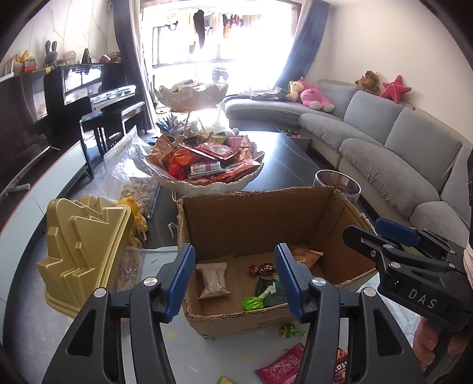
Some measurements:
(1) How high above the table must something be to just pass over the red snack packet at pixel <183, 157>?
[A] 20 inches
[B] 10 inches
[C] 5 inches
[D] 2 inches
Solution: C
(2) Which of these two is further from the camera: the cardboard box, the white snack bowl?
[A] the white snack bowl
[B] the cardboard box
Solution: A
